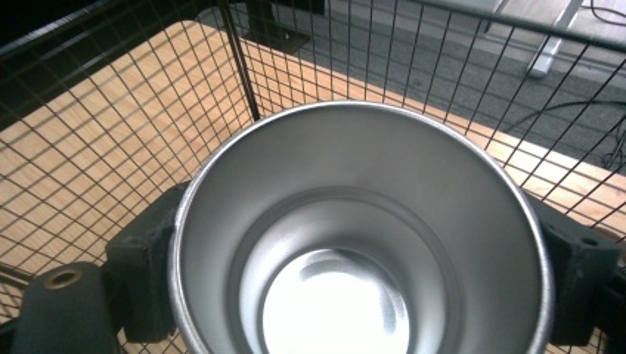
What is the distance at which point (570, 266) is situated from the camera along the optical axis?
0.063 m

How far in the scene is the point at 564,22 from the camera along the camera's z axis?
4.080ft

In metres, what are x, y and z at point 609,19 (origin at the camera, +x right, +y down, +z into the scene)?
(1.305, -0.690, 1.409)

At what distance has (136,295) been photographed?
6.5 centimetres

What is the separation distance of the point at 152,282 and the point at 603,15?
2062 millimetres

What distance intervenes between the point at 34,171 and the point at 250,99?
0.238 meters

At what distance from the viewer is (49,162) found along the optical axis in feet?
1.076

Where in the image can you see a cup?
[355,244]

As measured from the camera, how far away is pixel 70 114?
0.369 m

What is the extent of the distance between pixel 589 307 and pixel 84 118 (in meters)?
0.441

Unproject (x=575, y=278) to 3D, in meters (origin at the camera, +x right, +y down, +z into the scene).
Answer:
(0.052, 0.020, 0.063)

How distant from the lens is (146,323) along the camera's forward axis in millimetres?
67

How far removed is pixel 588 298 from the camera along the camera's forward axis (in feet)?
0.210

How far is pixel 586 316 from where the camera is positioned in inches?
2.56

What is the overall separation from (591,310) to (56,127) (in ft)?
1.509
